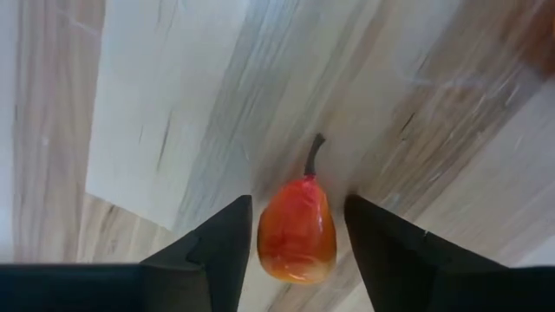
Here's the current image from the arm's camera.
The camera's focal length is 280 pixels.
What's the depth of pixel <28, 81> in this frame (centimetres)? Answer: It's roughly 10.0 centimetres from the lens.
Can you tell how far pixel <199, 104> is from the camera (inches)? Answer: I'd estimate 3.7 inches.
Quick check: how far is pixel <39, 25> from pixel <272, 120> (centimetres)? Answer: 8.1 centimetres or so.
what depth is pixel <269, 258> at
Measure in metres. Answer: Roughly 0.094 metres from the viewpoint.
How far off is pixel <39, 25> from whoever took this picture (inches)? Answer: The camera is 3.5 inches from pixel <39, 25>.
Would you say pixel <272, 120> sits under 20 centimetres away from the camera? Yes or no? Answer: yes
